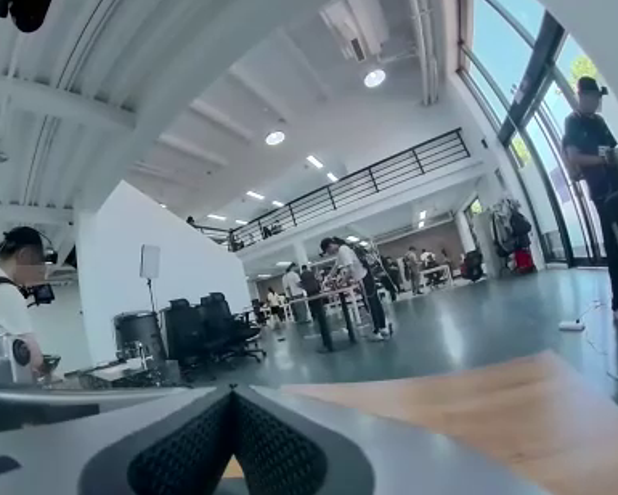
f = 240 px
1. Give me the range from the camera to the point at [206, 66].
1.32 meters.
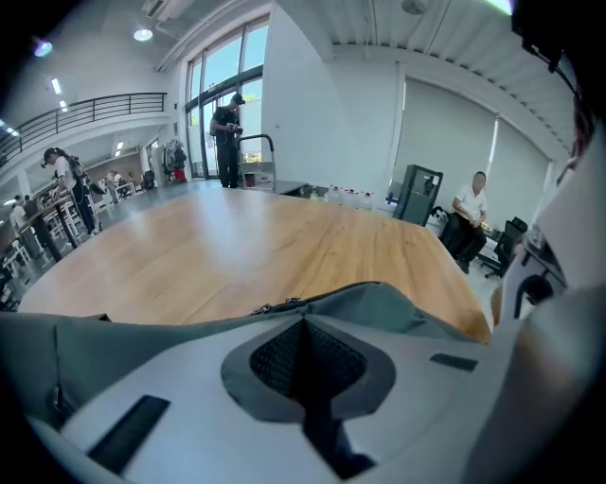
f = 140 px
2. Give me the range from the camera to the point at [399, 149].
1.74 meters.
